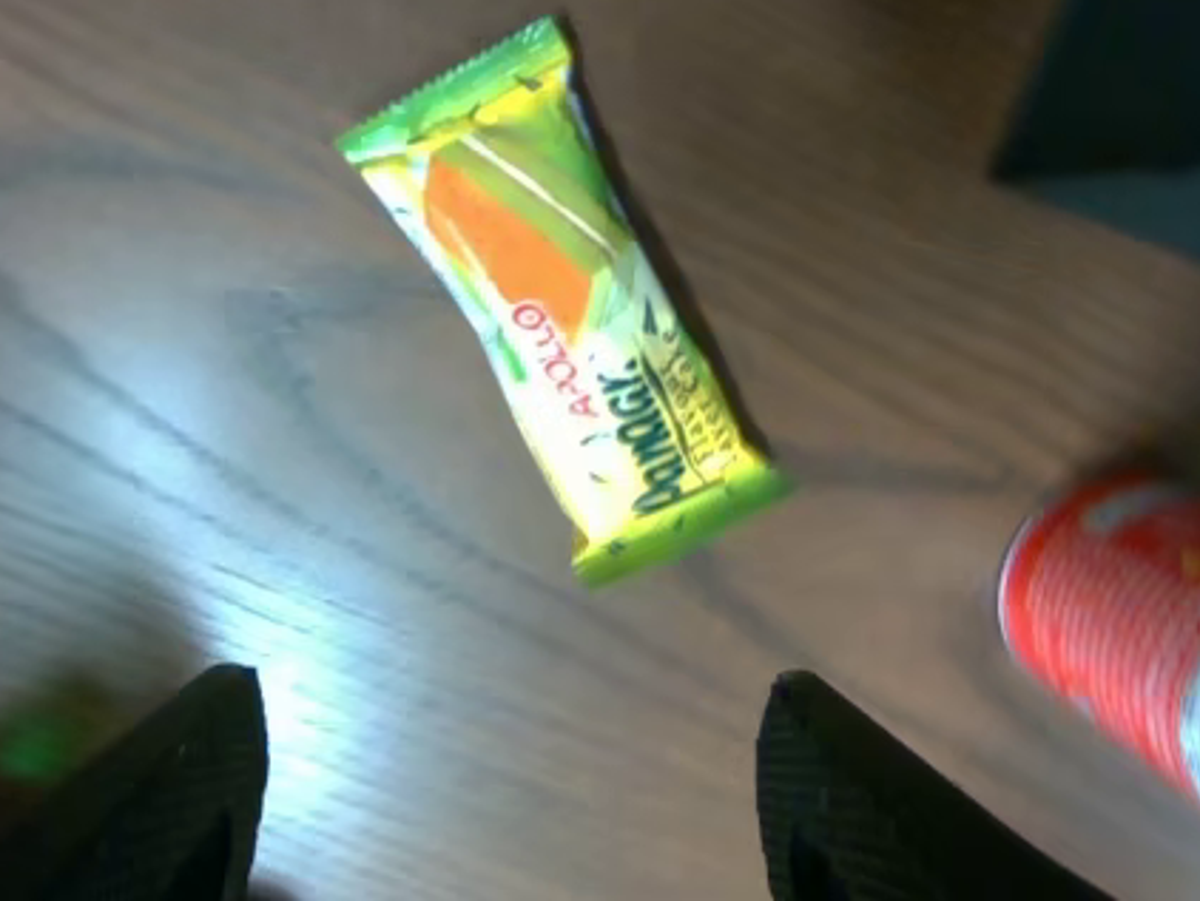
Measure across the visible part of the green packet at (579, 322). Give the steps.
Physical span: about 12.8 cm
Endpoints: (443, 77), (702, 541)
Span in the image = sqrt((702 - 443)^2 + (541 - 77)^2) = 531 px
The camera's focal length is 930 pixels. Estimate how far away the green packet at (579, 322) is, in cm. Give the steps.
Distance = focal length * physical span / span in the image = 930 * 12.8 / 531 = 22.4 cm
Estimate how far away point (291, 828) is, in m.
0.26
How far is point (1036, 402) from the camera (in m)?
0.24
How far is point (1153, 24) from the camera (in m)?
0.20
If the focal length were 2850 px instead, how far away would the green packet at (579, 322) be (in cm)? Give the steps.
Distance = focal length * physical span / span in the image = 2850 * 12.8 / 531 = 68.7 cm
